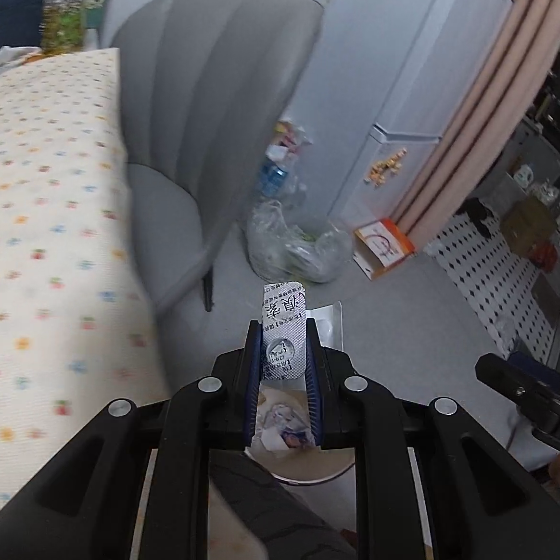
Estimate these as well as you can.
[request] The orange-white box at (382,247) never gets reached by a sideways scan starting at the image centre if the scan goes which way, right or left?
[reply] left
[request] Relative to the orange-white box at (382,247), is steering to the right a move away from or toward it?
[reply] toward
